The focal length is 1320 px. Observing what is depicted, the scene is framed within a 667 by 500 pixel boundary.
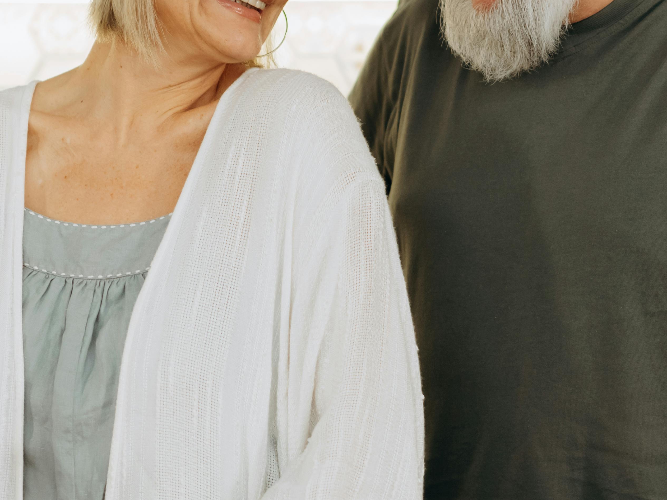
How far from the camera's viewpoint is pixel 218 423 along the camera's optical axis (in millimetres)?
1089

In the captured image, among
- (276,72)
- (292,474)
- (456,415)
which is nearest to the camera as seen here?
(292,474)

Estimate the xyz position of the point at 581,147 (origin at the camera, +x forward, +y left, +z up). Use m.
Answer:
(1.40, -0.26, 0.11)

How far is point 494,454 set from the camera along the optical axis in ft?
4.72

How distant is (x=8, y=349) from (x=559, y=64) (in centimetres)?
67

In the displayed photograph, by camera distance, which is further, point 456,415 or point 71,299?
point 456,415

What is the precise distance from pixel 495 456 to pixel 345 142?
454 millimetres

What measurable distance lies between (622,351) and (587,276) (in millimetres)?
83

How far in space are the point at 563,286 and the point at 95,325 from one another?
0.51 meters

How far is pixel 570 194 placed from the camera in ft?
4.57

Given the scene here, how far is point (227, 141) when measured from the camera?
45.9 inches

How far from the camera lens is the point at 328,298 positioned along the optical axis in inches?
42.2

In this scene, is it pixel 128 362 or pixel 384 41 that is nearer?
pixel 128 362

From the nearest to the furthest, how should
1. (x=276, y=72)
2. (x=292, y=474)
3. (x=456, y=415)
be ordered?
(x=292, y=474)
(x=276, y=72)
(x=456, y=415)

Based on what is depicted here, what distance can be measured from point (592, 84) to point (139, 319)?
582mm

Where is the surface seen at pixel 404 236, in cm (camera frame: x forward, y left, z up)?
(153, -8, 2)

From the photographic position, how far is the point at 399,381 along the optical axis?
1.06 metres

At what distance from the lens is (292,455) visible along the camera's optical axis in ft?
3.56

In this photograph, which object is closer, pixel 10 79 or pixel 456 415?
pixel 456 415

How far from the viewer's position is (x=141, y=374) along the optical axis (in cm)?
109

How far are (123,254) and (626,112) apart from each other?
1.82 ft

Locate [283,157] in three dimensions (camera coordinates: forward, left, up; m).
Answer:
(1.14, 0.04, 0.08)

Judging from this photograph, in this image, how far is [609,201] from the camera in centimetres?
138
